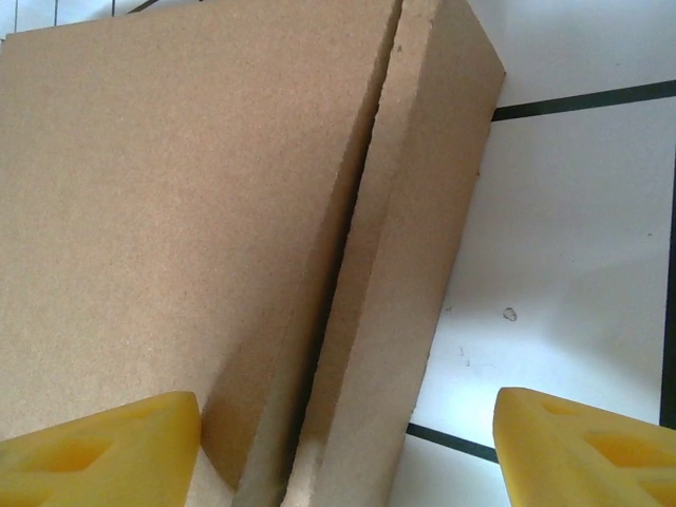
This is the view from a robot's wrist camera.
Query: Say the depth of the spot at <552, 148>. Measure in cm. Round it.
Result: 11 centimetres
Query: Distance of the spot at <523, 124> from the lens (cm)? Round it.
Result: 12 centimetres
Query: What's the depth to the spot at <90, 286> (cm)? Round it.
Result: 13 centimetres
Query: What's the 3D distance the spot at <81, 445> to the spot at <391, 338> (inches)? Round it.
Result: 3 inches
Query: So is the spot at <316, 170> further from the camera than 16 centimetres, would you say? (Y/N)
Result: N
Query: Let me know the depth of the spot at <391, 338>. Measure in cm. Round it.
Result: 11 centimetres
